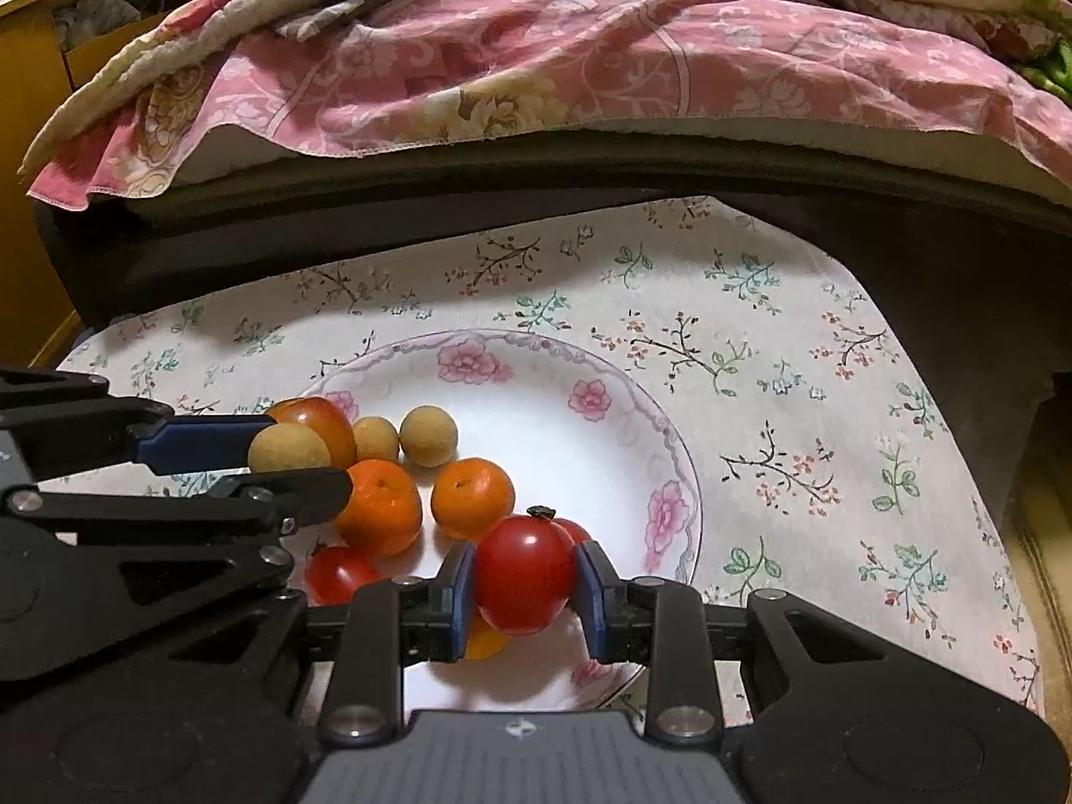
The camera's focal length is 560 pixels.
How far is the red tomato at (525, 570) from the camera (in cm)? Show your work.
Real size ≈ 3.1 cm
Endpoints: (525, 515), (525, 634)
Apparent size = 634 − 515 = 119 px
Distance from the camera = focal length × real size / apparent size = 560 × 3.1 / 119 = 14.6 cm
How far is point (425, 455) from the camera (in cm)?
23.1
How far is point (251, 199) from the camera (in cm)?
33.6
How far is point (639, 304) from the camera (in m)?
0.308
